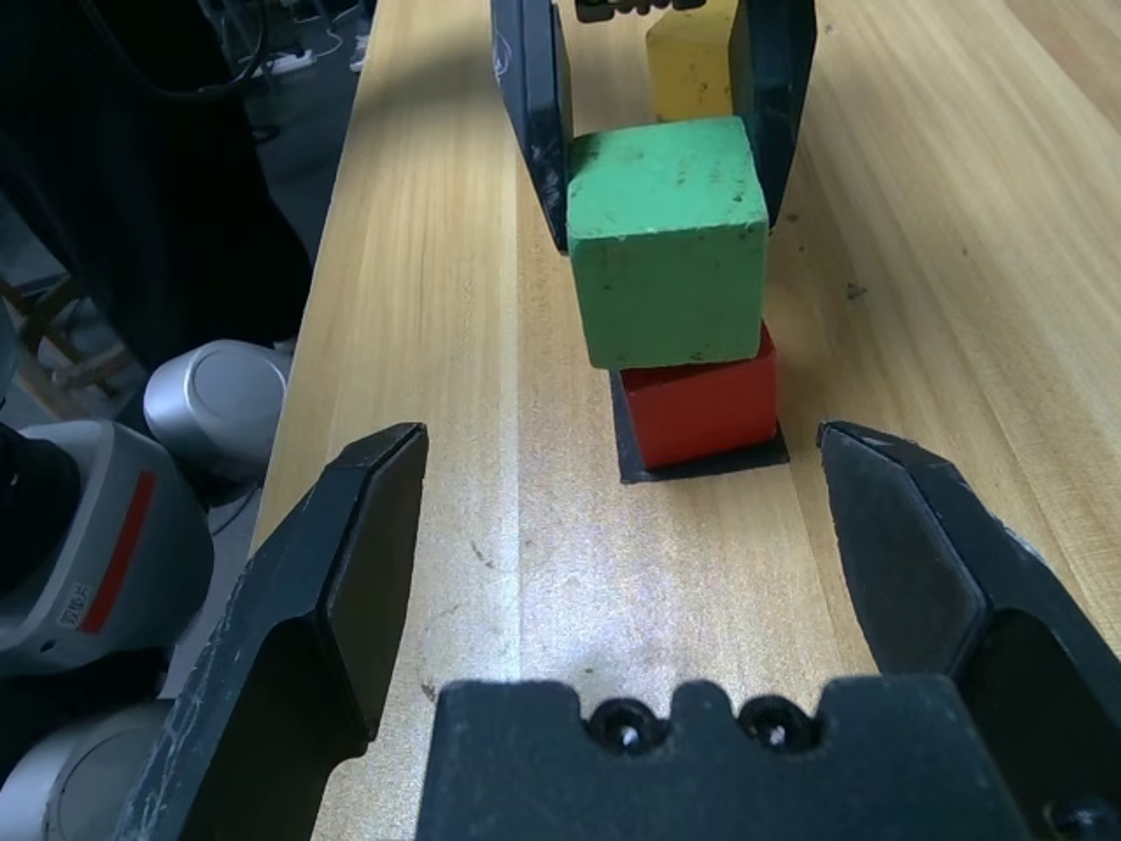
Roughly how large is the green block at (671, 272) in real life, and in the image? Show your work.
True size ≈ 5.6 cm
Edges: (659, 124), (679, 363)
Apparent size = √((679 - 659)² + (363 - 124)²) = 240 px
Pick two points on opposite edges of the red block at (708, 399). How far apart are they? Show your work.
True size ≈ 4.0 cm
Edges: (633, 420), (777, 380)
Apparent size = √((777 - 633)² + (420 - 380)²) = 149 px
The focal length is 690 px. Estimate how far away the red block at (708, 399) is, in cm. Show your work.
Depth = focal length · true size / apparent size = 690 · 4.0 / 149 = 18.5 cm
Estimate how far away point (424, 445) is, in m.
0.12
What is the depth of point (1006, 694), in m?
0.08
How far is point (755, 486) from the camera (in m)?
0.20
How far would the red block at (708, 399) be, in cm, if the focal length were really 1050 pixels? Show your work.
Depth = focal length · true size / apparent size = 1050 · 4.0 / 149 = 28.2 cm
